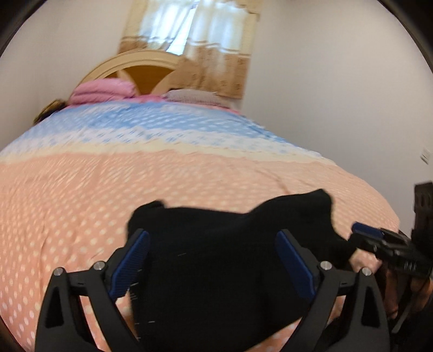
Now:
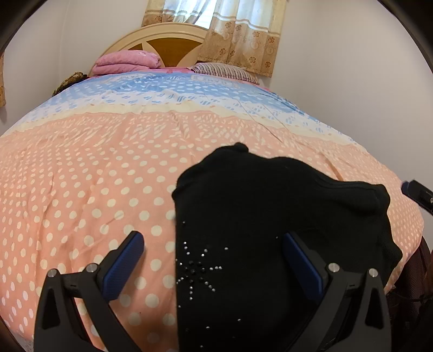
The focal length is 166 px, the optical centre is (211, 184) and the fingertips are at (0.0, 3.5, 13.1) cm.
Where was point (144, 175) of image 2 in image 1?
[117, 218]
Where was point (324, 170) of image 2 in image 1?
[277, 195]
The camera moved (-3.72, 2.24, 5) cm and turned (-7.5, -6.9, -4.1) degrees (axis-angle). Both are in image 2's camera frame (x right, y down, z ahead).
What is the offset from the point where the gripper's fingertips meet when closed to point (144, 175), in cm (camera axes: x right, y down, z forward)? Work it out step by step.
Match in image 1: (117, 218)
Lens distortion: too large to triangulate
Depth by eye ≈ 19.0 cm
Right of the camera ≈ -8.1 cm
Down from the camera ≈ -1.1 cm
Offset = (right, down, depth) − fingertips = (-8.1, -1.1, 19.0) − (0.0, 3.5, 13.1) = (-8.1, -4.6, 5.9) cm
Would closing now pinch that exact spot? no
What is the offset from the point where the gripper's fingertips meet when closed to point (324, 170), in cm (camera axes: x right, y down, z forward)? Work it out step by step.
Match in image 1: (277, 195)
Lens distortion: too large to triangulate
Depth by eye ≈ 26.8 cm
Right of the camera ≈ 21.9 cm
Down from the camera ≈ -2.9 cm
Offset = (right, down, depth) − fingertips = (21.9, -2.9, 26.8) − (0.0, 3.5, 13.1) = (21.9, -6.4, 13.7) cm
Would closing now pinch that exact spot? no
